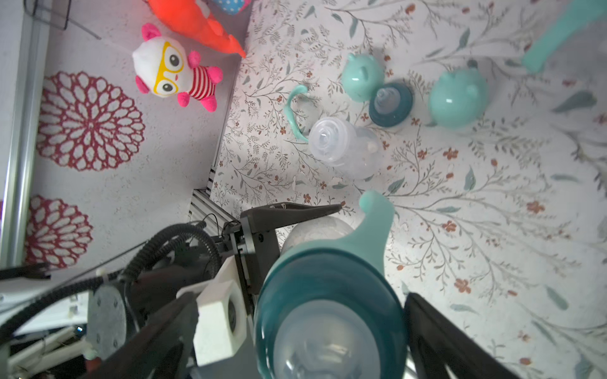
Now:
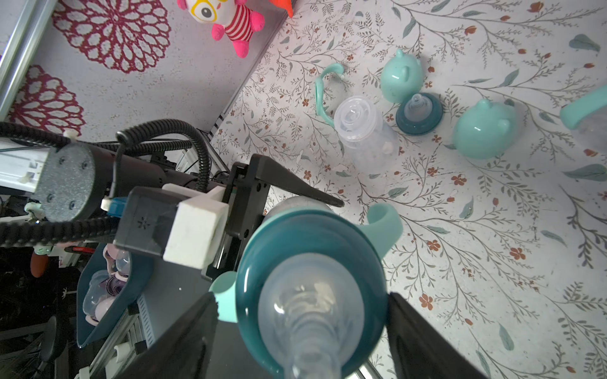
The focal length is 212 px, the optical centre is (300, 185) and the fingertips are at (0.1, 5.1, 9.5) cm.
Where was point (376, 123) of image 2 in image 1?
[349, 138]
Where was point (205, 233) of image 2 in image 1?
[221, 323]
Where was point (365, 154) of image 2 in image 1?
[353, 162]
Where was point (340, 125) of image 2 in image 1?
[317, 151]
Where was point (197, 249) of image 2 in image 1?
[221, 341]
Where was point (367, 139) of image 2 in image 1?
[346, 154]
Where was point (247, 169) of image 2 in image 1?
[242, 229]
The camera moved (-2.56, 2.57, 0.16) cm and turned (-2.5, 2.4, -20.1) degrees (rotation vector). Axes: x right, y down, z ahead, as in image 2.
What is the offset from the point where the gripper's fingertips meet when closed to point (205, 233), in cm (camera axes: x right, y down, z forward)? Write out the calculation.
Match in image 1: (221, 323)
Lens distortion: small, but non-square pixels can throw off triangulation
Estimated depth ≈ 12.5 cm
Right of the camera ≈ -5.6 cm
Down from the camera ≈ 2.6 cm
From the fingertips = (right, down, depth) - fingertips = (-5.6, 2.6, 12.5) - (0.1, 5.1, 9.5) = (-5.7, -2.5, 3.0) cm
Between the fingers? no
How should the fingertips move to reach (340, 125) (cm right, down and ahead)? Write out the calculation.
Match in image 1: (317, 151)
Lens distortion: small, but non-square pixels can throw off triangulation
Estimated depth ≈ 26.7 cm
Right of the camera ≈ 5.0 cm
Down from the camera ≈ -7.0 cm
From the fingertips = (right, down, depth) - fingertips = (5.0, -7.0, 26.7) - (0.1, 5.1, 9.5) = (4.9, -12.1, 17.2) cm
Between the fingers? no
